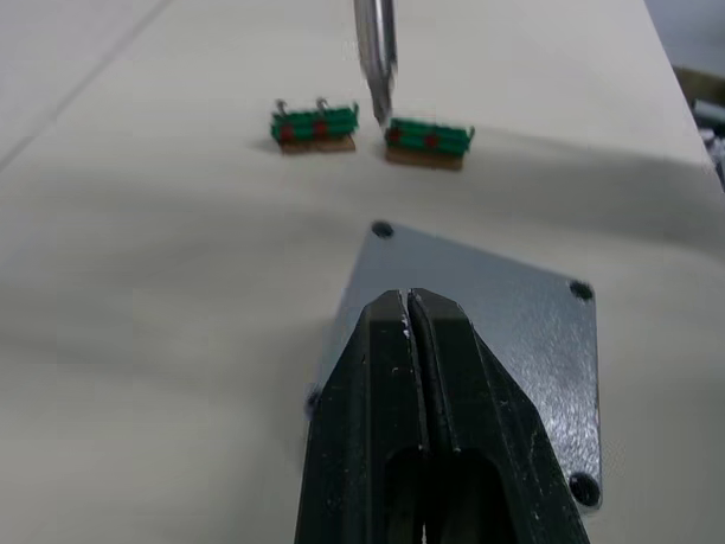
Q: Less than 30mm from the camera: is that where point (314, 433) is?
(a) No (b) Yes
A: (a) No
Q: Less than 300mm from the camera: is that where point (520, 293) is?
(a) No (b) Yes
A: (b) Yes
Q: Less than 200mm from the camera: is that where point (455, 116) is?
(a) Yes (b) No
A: (b) No
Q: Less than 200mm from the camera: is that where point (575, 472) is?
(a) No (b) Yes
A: (b) Yes
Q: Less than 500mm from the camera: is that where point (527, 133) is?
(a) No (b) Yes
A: (b) Yes
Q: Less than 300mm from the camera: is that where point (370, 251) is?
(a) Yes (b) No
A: (a) Yes
